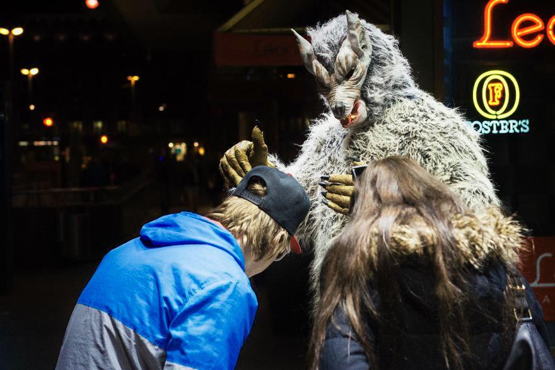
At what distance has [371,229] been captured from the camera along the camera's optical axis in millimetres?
1572

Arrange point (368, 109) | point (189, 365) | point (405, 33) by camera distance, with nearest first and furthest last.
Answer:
point (189, 365) → point (368, 109) → point (405, 33)

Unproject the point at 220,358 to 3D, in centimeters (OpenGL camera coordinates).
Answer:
(-14, -42, -146)

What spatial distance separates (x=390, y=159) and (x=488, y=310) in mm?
495

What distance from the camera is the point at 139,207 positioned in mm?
19812

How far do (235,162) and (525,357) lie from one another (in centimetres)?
140

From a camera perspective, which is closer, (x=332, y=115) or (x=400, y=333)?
(x=400, y=333)

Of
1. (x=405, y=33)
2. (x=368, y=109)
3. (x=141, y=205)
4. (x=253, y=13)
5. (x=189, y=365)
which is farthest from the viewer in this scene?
(x=141, y=205)

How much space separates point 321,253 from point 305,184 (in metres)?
0.34

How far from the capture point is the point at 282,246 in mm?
1853

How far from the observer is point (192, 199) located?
15.3m

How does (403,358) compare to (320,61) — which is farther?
(320,61)

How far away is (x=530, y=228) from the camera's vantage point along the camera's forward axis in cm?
400

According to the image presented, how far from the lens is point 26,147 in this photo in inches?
1641

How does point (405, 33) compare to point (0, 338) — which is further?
point (0, 338)

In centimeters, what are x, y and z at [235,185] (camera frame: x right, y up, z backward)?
(-18, 0, -257)

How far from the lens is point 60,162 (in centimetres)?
1830

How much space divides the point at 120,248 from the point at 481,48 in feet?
9.50

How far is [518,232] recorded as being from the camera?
1716 millimetres

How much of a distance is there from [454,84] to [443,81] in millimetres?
415

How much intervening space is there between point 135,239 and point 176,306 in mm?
373

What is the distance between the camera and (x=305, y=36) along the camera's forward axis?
4.49 metres

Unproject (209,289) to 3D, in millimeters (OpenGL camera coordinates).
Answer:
(-166, -254, -1486)
